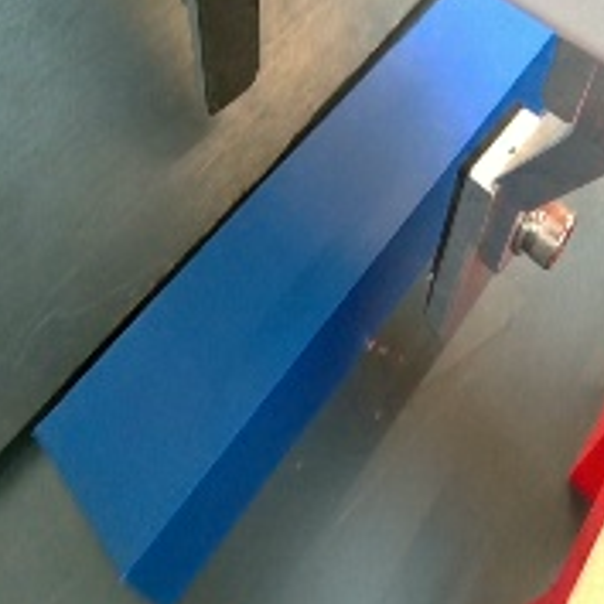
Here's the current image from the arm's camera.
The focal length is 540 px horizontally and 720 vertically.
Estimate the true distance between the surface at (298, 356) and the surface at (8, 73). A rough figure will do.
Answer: 11 cm
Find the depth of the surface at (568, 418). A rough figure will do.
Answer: 16 cm
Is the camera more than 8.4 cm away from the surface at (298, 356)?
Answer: yes
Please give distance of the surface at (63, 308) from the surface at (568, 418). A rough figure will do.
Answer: 16 cm
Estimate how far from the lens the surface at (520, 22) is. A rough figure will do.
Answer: 18 cm
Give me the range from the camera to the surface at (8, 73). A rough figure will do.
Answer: 15 cm
